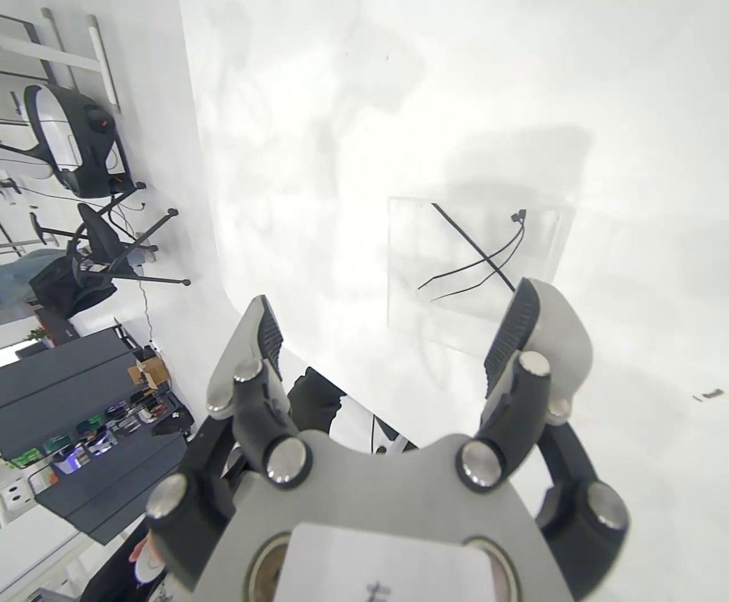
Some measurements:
Distance of the surface at (x=408, y=339) from the lens?
A) 13.5 cm B) 22.6 cm
B
Distance of the surface at (x=629, y=141) from the lens?
A) 24.4 cm B) 11.8 cm
B
Distance of the surface at (x=131, y=386) from the lens?
A) 180.1 cm B) 339.1 cm
B
Distance of the surface at (x=155, y=348) from the lens?
A) 163.7 cm B) 356.6 cm C) 776.6 cm
B
Distance of the surface at (x=628, y=375) from the lens?
A) 7.7 cm B) 2.1 cm C) 14.9 cm D) 4.0 cm
C
Distance of the surface at (x=213, y=496) from the lens?
A) 9.3 cm B) 6.5 cm C) 13.5 cm D) 4.5 cm
B
Tell me how far it is between the surface at (x=628, y=375) and the surface at (x=347, y=191).
A) 14.2 cm B) 22.4 cm C) 9.0 cm
B
